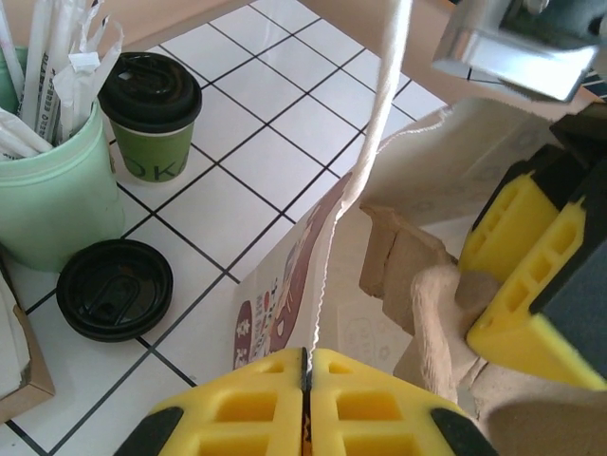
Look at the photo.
Please determine the vector pointing from the gripper's fingertips to the loose black lid, with components in inches along the camera axes (x right, y down, z forward).
Answer:
[-6.5, 0.7, 9.3]
Could you estimate the x, y, z coordinates of the takeout coffee relative to the camera? I'd like them in inches, and the axes are x right, y down, z forward.
Answer:
[-5.0, -3.8, 12.3]
